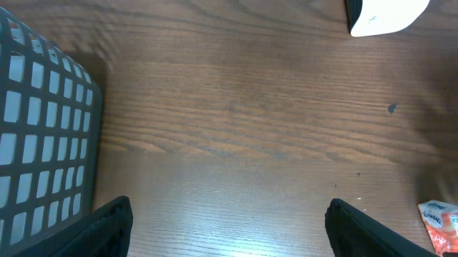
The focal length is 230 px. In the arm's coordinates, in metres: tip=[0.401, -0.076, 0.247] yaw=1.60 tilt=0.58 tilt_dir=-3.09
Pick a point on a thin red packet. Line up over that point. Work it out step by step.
Thin red packet: pixel (439, 213)
Spot straight below the gripper: (232, 171)
Offset right in the image ≈ 0.265 m
Offset up in the image ≈ -0.048 m
Image right, in the arm's axes = (cos(yaw), sin(yaw)) = (cos(1.60), sin(1.60)) = (-0.029, 1.000)
Image up, in the arm's axes = (-sin(yaw), cos(yaw)) = (-1.000, -0.029)
Move = offset right · image right + offset up · image up = 0.265 · (-0.029, 1.000) + (-0.048) · (-1.000, -0.029) = (0.040, 0.266) m
Goal = tip + move = (0.401, -0.076) + (0.040, 0.266) = (0.441, 0.190) m
Length of the move = √(0.040² + 0.266²) = 0.269 m
Lined up already (within 0.02 m)? 0.269 ≥ 0.02, so no
